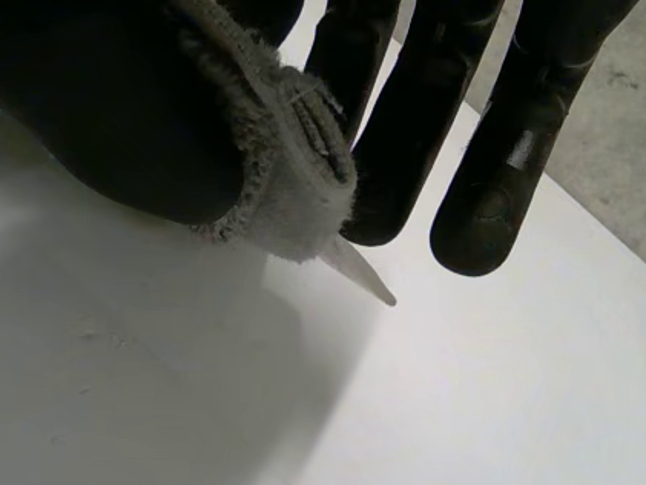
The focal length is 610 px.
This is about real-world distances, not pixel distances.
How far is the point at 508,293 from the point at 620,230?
0.361 m

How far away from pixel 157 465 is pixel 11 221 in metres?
0.072

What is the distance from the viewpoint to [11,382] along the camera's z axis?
0.121 meters

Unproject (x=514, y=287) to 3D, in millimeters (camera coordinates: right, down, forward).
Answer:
(106, 25, 342)

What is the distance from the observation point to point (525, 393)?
0.263m

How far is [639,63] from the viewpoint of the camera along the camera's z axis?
0.574 m

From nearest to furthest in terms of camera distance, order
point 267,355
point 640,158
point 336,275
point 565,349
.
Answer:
point 267,355 < point 336,275 < point 565,349 < point 640,158

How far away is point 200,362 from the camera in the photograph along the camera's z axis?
159 mm

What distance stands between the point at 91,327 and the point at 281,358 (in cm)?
5.9

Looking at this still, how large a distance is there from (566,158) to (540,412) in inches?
16.58

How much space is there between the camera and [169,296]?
16.8 centimetres

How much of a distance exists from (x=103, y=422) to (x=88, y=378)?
1.1 centimetres

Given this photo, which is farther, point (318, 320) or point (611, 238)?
point (611, 238)

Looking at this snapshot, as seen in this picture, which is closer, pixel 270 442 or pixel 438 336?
pixel 270 442

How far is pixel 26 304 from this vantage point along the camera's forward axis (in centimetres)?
13.6

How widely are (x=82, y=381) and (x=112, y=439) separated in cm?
1.5

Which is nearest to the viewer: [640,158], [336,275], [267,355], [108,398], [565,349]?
[108,398]

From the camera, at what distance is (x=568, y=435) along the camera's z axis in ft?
0.859

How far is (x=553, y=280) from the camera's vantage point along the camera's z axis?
39.6 cm

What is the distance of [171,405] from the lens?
14.3 centimetres

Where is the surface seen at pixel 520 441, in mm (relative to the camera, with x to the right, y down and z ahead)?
(75, 76, 234)

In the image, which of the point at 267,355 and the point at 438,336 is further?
the point at 438,336

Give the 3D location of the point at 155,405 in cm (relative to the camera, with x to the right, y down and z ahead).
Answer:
(-4.0, 3.9, 14.0)
